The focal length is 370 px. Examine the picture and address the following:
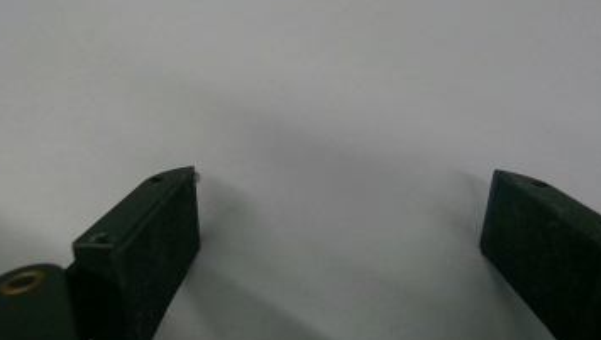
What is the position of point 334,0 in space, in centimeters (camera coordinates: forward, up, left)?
(15.1, 7.0, -1.4)

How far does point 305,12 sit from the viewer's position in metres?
0.147

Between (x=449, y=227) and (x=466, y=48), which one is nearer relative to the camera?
(x=449, y=227)

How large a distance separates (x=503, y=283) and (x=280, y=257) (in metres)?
0.060

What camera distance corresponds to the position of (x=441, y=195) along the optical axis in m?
0.109

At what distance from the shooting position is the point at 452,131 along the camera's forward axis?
12.0 cm

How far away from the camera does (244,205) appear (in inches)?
4.24

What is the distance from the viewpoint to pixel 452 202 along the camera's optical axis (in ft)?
0.355

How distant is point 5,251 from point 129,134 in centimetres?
4.6

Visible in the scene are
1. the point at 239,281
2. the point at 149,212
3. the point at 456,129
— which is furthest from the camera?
the point at 456,129

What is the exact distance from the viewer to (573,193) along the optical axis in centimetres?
10.9

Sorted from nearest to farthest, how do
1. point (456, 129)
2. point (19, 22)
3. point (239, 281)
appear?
point (239, 281) → point (456, 129) → point (19, 22)

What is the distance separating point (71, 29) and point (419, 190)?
0.467 ft

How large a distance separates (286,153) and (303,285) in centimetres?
4.0

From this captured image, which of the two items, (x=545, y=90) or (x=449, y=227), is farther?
(x=545, y=90)

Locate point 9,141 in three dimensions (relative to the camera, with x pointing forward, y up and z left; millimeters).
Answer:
(118, 9, 93)

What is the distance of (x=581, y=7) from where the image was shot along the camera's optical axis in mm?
149

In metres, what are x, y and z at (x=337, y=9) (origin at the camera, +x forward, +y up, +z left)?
(0.148, 0.066, -0.015)

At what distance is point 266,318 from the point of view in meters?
0.093

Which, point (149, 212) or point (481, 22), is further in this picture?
point (481, 22)

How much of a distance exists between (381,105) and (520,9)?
0.267 ft

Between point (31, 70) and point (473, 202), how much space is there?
15.7 cm

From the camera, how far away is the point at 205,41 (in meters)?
0.139
